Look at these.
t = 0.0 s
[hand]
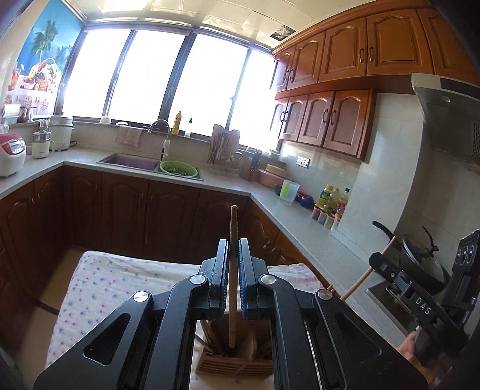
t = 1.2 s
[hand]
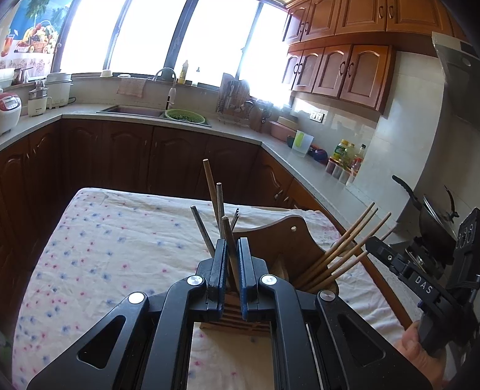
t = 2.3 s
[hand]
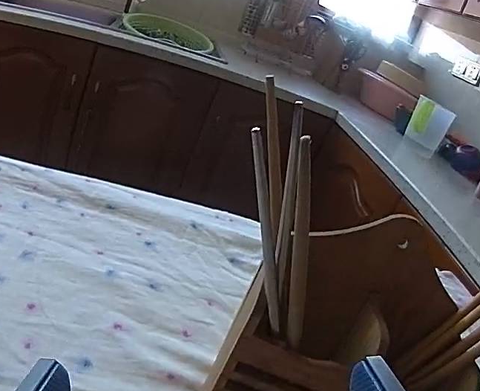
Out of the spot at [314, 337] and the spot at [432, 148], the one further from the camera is the spot at [432, 148].
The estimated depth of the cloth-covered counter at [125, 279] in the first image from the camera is 0.39 m.
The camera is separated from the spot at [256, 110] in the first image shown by 1.86 m.
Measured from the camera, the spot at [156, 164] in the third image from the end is 1.42 m away.
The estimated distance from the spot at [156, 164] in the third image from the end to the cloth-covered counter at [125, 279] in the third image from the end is 1.19 m.
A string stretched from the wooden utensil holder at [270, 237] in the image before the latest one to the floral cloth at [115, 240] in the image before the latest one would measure 0.29 m.
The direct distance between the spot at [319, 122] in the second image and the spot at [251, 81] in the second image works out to 0.79 m.
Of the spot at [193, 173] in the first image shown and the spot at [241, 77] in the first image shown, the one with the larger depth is the spot at [241, 77] in the first image shown.
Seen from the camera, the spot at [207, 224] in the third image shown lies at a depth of 0.53 m.
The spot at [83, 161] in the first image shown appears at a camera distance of 0.99 m.
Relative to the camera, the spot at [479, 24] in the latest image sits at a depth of 1.27 m.
